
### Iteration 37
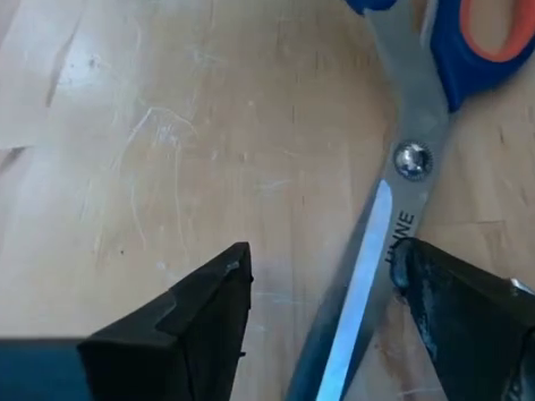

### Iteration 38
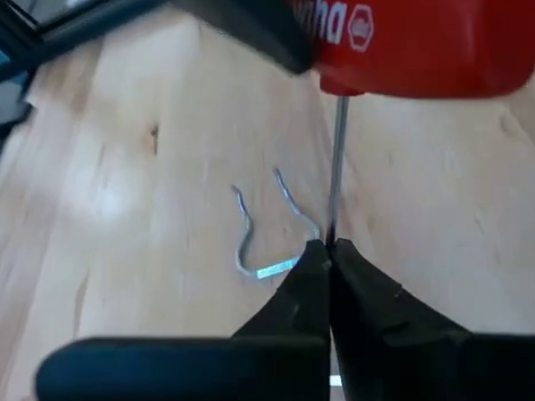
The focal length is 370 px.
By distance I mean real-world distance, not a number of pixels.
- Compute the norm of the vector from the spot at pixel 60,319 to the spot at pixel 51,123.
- 0.224 metres
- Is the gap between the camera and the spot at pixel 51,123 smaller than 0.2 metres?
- no
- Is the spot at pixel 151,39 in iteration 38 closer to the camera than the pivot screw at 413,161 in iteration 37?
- no
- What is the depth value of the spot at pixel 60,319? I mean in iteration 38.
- 0.228 metres
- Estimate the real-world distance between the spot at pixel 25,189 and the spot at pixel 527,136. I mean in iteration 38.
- 0.369 metres
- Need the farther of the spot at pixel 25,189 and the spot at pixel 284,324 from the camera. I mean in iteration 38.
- the spot at pixel 25,189
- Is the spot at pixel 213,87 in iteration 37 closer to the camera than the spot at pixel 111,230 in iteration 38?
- yes
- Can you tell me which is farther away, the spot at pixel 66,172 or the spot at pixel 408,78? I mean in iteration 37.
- the spot at pixel 66,172
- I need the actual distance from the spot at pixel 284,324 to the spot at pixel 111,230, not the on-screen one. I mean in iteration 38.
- 0.221 metres
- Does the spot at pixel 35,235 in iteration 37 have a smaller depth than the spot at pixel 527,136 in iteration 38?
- yes
